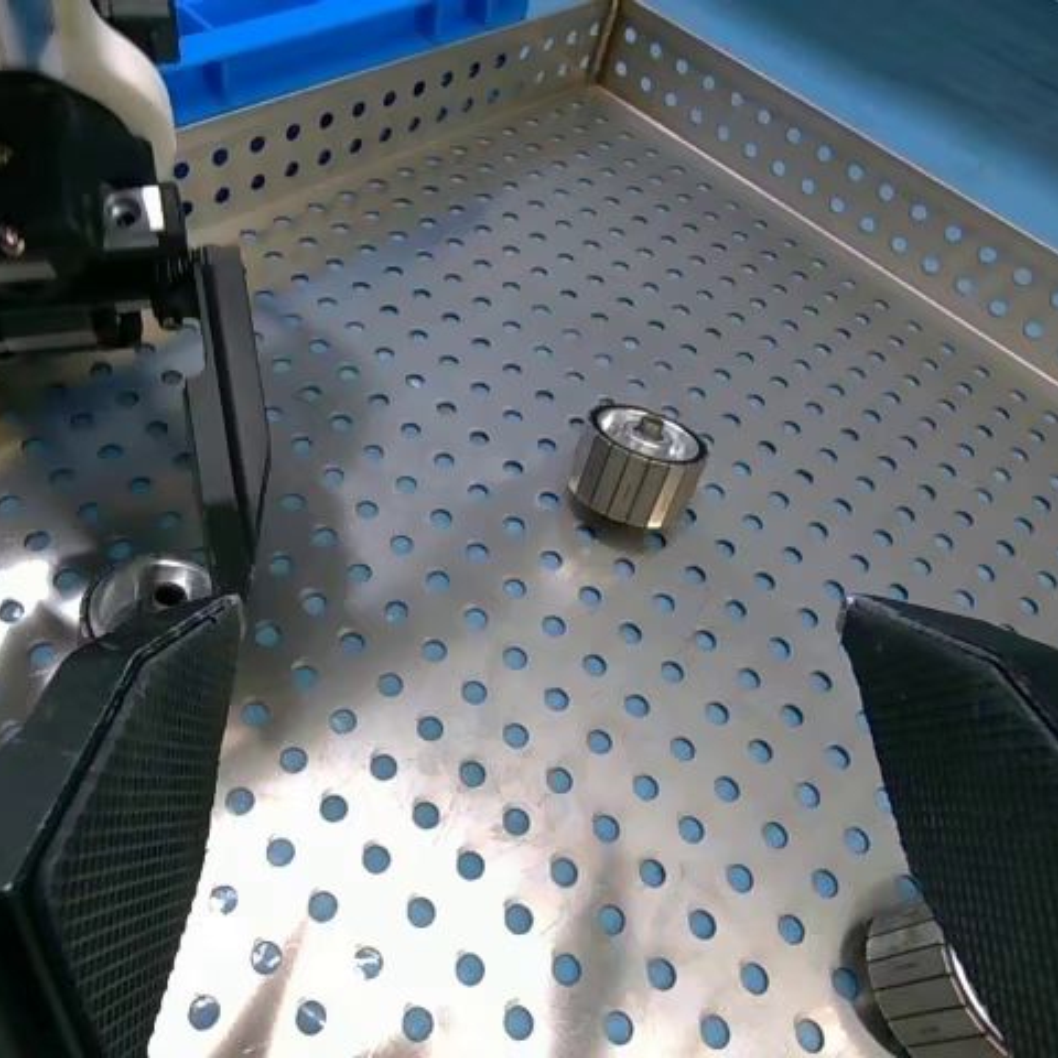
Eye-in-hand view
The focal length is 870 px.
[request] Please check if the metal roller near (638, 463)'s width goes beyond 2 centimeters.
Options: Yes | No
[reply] Yes
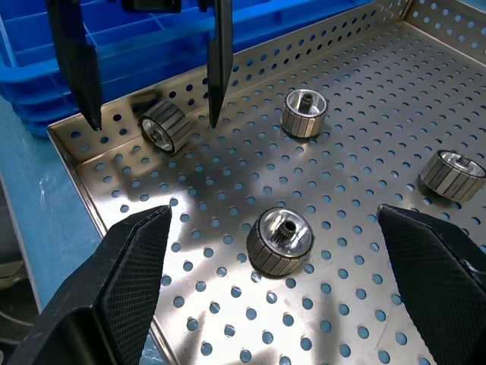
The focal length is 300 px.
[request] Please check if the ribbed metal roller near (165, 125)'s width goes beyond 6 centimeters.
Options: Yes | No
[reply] No
